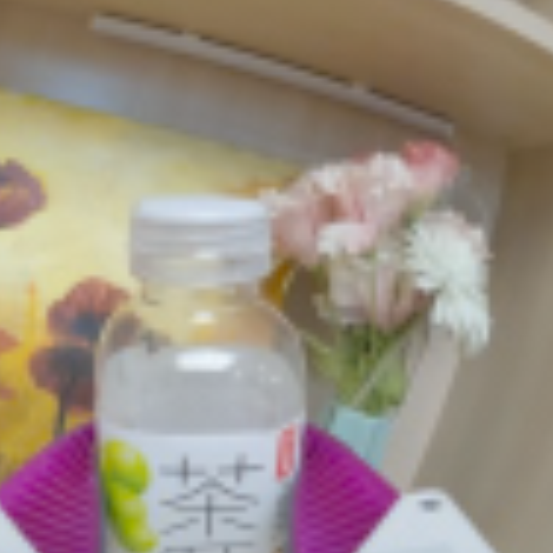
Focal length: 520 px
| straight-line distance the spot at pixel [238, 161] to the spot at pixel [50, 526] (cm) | 42.5 |
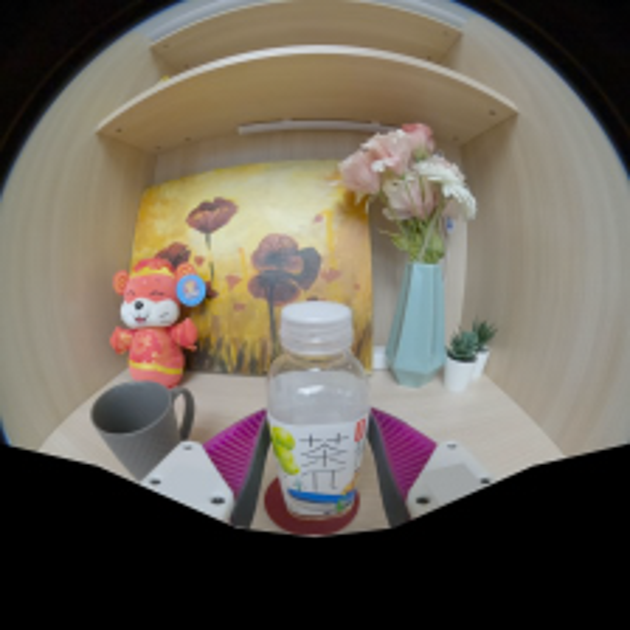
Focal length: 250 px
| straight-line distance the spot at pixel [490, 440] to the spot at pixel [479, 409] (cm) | 7.7 |
